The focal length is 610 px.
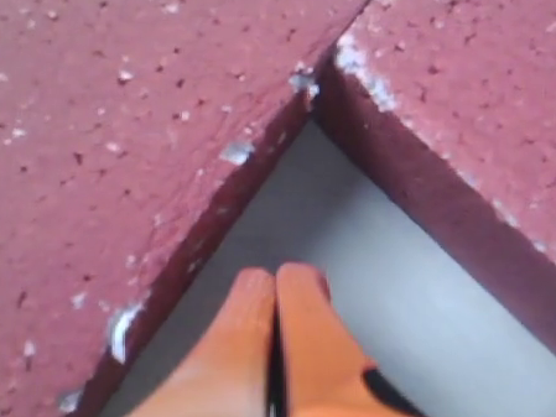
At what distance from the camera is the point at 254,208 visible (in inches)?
6.44

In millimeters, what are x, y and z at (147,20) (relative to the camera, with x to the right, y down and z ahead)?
(-26, -37, 118)

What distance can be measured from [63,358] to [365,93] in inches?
2.97

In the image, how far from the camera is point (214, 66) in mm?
117

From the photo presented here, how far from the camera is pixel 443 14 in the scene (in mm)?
124

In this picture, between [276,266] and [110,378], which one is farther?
[276,266]

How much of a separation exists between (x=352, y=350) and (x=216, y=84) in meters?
0.06

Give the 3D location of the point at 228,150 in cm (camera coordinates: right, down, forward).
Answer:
(-0.9, -1.1, 11.5)

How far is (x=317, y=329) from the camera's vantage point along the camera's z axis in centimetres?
9.3

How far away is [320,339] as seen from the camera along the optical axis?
9.0cm

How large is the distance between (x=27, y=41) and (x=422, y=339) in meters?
0.12

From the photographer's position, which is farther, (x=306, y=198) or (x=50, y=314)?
(x=306, y=198)

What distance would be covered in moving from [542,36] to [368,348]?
0.09 meters

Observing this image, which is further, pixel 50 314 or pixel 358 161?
pixel 358 161

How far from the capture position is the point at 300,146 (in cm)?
16.6

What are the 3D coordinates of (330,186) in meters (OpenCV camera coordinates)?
(0.014, -0.006, 0.164)

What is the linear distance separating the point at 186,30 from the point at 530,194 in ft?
0.24

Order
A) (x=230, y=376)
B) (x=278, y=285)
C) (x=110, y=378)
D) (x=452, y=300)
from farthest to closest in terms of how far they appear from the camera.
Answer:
(x=452, y=300), (x=110, y=378), (x=278, y=285), (x=230, y=376)

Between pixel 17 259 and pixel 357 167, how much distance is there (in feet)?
0.29

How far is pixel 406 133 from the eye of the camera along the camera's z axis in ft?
0.40

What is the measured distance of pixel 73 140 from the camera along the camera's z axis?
11.4cm

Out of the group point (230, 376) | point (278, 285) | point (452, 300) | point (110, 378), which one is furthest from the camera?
point (452, 300)

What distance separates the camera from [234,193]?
129mm
